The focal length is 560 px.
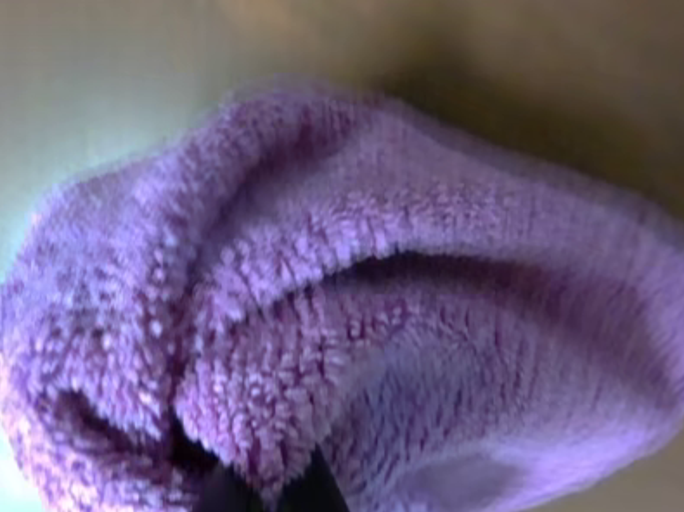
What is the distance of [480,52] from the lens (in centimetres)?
17.4

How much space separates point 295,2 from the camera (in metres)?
0.174

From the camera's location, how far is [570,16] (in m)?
0.171

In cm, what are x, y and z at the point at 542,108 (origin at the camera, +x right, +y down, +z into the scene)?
(5.8, -4.4, 17.6)

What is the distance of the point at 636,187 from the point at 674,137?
0.017m

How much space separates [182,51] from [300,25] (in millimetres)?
39

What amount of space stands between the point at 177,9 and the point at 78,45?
0.037 m

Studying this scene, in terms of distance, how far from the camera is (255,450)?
0.233 ft

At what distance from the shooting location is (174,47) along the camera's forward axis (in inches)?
7.05

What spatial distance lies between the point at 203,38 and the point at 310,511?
0.512 feet

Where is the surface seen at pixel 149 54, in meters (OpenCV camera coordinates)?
(-0.063, -0.067, 0.180)

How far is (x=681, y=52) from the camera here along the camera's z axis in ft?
0.561

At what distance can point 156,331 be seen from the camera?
79 mm

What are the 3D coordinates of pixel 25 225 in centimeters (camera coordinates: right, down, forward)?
(-11.7, -1.1, 19.4)

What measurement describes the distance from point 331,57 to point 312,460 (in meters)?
0.132

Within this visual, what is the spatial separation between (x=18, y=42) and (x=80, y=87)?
2.7 centimetres

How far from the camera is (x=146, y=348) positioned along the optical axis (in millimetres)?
78

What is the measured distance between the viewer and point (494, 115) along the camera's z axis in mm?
177
